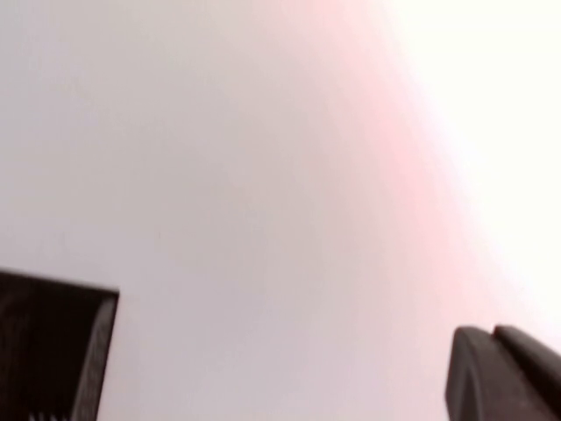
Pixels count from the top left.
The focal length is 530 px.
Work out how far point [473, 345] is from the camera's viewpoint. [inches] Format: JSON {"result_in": 4.0}
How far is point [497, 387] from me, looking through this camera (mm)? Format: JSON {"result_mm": 86}
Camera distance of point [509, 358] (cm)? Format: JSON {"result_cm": 9.6}
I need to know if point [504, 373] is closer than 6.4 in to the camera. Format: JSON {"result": true}
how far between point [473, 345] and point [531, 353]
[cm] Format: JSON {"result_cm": 1.0}
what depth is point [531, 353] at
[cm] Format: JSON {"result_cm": 9.8}
